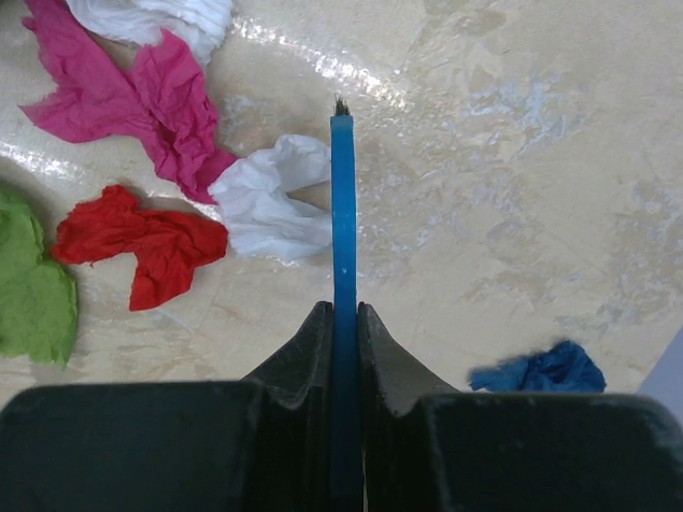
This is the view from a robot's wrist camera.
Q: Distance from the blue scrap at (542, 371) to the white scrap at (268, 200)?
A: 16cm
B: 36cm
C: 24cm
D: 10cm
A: C
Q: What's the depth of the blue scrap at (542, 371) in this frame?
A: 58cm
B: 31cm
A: B
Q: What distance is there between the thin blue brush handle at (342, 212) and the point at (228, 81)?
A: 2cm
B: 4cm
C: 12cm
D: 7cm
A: C
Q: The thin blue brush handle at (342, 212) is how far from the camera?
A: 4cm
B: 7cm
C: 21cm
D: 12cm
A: D
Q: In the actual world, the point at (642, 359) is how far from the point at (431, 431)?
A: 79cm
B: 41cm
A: B
